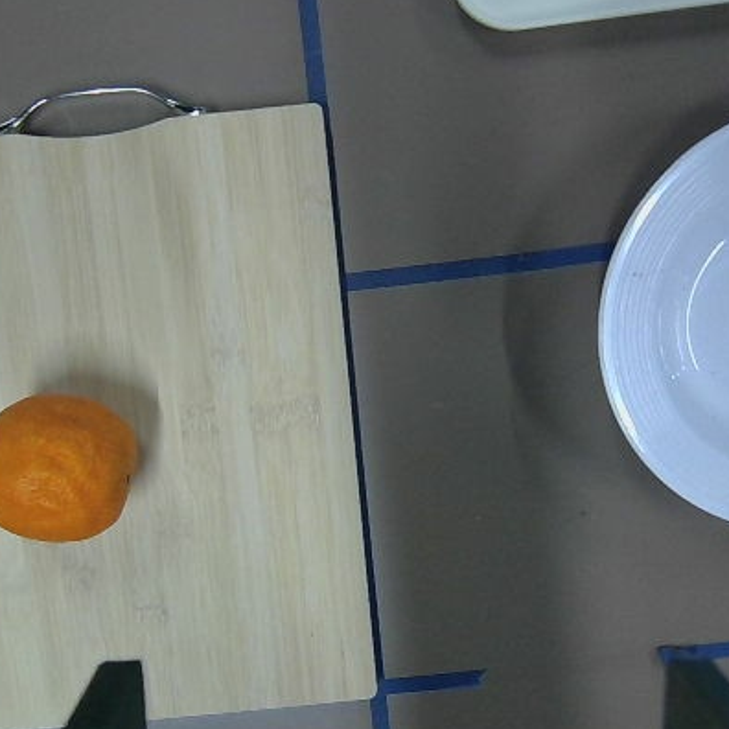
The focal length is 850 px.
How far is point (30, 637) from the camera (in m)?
0.49
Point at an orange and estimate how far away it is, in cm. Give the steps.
Location: (56, 466)
Endpoints: (41, 542), (73, 397)
Span in pixels = √((73 − 41)² + (542 − 397)²) = 148 px
Real span ≈ 7.2 cm
Depth = focal length × real span / span in pixels = 850 × 7.2 / 148 = 41.4 cm
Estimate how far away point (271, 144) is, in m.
0.45
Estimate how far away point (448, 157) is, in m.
0.46
